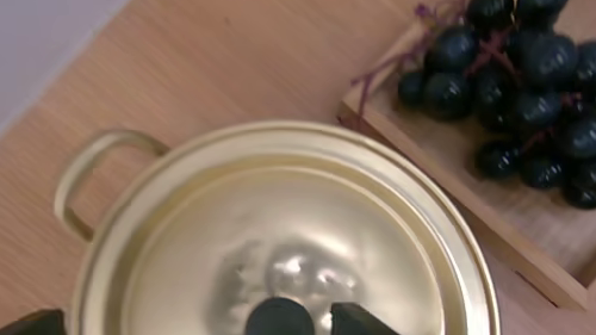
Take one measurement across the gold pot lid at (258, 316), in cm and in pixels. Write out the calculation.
Actual size ≈ 16.8 cm
Edge pixels: (73, 316), (497, 316)
Size in pixels = 497 − 73 = 424 px
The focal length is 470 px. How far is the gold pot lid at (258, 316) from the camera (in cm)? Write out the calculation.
Distance from the camera = focal length × actual size / size in pixels = 470 × 16.8 / 424 = 18.6 cm
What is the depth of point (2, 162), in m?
0.285
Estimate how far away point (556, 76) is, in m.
0.194
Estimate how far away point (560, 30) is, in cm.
25.5
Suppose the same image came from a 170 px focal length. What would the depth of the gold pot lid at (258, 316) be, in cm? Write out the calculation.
Distance from the camera = focal length × actual size / size in pixels = 170 × 16.8 / 424 = 6.7 cm
